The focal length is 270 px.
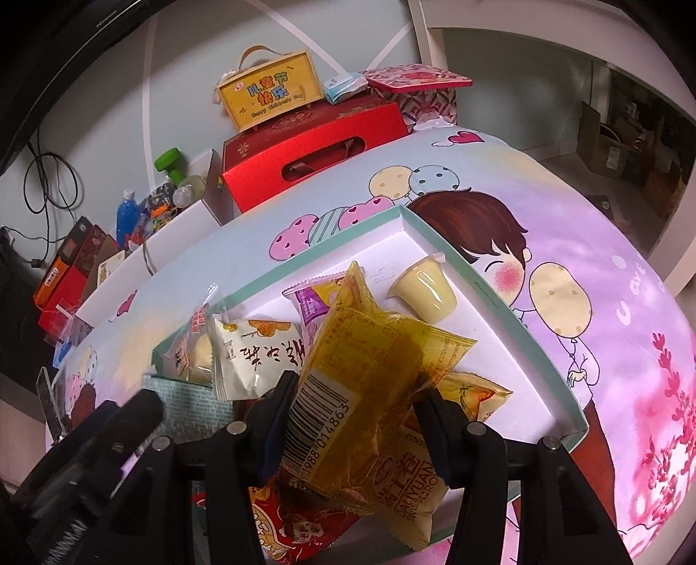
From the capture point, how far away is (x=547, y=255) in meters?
0.180

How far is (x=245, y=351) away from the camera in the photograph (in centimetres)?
15.9

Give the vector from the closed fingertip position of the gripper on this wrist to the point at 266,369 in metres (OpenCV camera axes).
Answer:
(-0.055, 0.003, 0.028)

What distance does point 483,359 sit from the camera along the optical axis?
0.532ft

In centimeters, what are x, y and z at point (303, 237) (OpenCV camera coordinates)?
(-5.2, -7.3, 27.6)

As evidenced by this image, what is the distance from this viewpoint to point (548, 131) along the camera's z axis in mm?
781

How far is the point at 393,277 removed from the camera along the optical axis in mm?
216

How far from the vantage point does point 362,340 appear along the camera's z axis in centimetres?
9.6

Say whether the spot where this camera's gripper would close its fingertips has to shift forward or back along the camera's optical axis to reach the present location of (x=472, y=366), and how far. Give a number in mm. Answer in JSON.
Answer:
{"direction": "forward", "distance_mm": 33}

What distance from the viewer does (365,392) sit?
9.1cm

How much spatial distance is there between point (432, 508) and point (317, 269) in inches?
7.94

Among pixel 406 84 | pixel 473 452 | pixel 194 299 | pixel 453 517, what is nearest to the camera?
pixel 473 452

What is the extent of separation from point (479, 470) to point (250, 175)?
452 mm

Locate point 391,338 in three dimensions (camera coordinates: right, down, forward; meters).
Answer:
(0.014, 0.011, 0.094)

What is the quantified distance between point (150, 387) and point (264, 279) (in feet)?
0.440

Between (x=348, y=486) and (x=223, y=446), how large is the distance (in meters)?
0.057

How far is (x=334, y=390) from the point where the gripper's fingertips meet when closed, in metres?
0.038

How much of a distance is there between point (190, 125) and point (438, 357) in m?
0.701

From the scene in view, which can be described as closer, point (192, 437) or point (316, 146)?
point (192, 437)

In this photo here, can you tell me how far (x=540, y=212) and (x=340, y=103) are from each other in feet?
1.433

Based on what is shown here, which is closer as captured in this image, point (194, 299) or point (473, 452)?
point (473, 452)

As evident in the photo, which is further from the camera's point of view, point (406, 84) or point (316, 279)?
point (406, 84)

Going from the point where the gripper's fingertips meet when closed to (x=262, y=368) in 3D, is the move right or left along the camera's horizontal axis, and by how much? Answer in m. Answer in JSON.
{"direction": "left", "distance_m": 0.057}

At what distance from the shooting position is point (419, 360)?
94 millimetres

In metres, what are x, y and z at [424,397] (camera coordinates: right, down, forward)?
(0.027, 0.034, 0.095)

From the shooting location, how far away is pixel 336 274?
21.9cm

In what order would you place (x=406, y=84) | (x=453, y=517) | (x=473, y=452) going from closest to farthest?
(x=473, y=452)
(x=453, y=517)
(x=406, y=84)
